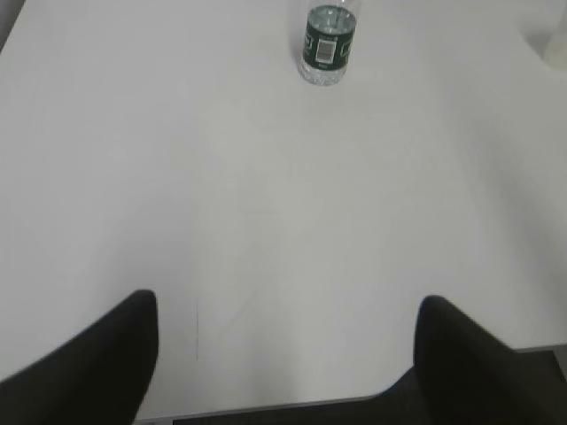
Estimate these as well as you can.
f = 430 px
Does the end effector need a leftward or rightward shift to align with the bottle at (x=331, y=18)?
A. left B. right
B

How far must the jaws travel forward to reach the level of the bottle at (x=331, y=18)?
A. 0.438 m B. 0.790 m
A

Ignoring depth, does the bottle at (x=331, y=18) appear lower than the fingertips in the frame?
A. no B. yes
A

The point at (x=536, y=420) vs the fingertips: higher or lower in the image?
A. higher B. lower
B

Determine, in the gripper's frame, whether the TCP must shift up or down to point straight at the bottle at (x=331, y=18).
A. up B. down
A

